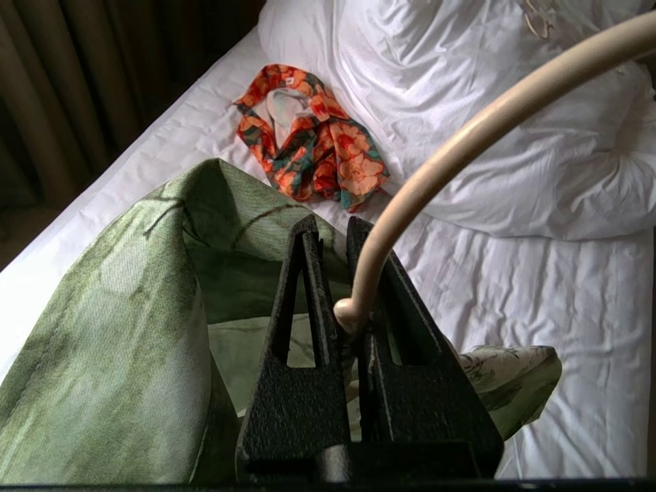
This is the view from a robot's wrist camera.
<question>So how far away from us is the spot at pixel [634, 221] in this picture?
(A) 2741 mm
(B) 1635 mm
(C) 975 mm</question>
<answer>C</answer>
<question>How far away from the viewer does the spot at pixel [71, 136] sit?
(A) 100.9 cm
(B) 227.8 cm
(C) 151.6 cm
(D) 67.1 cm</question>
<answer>C</answer>
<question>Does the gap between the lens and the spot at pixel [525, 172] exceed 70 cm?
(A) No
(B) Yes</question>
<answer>B</answer>
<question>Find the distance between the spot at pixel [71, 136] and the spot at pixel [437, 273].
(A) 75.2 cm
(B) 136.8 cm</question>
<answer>B</answer>
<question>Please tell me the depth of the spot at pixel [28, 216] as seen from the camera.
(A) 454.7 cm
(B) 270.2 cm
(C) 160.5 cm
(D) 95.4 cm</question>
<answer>C</answer>
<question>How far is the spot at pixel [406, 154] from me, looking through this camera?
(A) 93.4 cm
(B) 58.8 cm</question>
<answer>A</answer>
